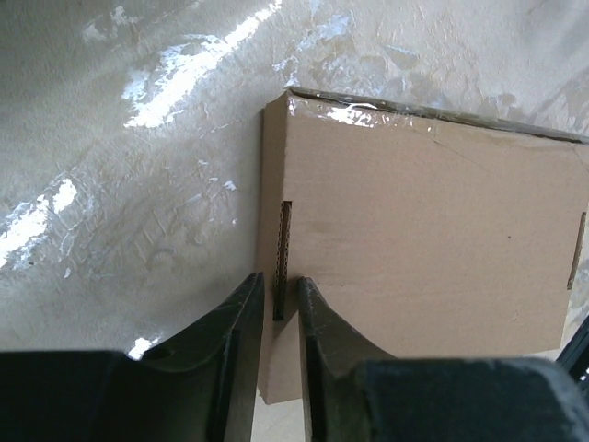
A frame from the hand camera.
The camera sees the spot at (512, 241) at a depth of 8 inches.
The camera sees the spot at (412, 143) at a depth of 6 inches.
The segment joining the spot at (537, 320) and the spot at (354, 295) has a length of 5 inches.
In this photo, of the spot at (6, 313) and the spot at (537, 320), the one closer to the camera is the spot at (6, 313).
